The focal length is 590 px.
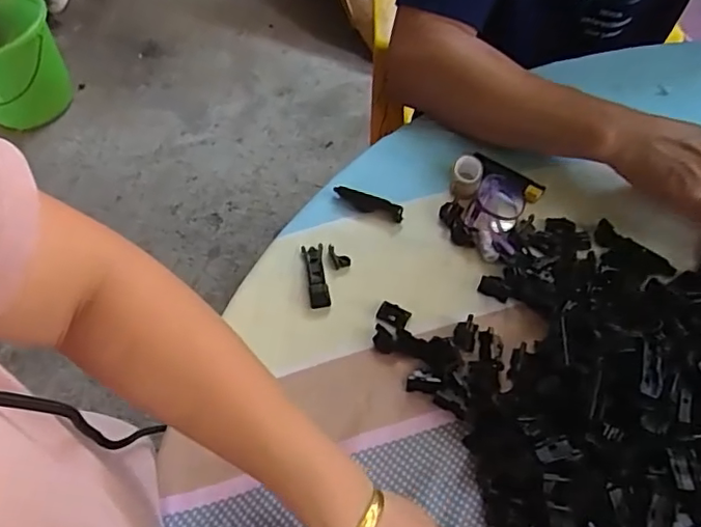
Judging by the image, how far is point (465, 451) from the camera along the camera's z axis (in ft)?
1.53

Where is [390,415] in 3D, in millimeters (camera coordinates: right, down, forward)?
(33, 125, 484)

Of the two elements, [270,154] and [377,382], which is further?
[270,154]

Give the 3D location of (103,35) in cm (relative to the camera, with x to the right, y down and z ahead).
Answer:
(-85.0, -78.2, 201.9)

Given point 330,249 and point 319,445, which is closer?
point 319,445

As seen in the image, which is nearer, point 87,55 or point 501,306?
point 501,306

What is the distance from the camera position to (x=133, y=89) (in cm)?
197.2

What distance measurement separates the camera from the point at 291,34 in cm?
206.7

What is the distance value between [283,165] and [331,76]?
1.414 feet

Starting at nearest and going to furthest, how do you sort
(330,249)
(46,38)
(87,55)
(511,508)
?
(511,508)
(330,249)
(46,38)
(87,55)

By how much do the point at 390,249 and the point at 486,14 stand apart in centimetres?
45.4

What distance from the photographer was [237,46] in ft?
6.32

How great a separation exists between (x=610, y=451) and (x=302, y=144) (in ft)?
4.80

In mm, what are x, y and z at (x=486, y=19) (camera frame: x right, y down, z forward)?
(193, -346, 833)

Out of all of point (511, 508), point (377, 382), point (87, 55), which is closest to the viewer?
point (511, 508)

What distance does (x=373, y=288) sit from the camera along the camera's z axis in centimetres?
54.4

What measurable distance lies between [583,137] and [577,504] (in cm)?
31.6

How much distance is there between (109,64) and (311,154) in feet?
2.75

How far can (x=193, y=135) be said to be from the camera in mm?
1797

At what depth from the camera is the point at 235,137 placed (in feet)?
5.83

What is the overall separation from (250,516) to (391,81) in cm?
47.0

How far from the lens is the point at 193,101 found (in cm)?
189.2

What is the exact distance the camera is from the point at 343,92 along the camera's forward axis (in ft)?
6.17
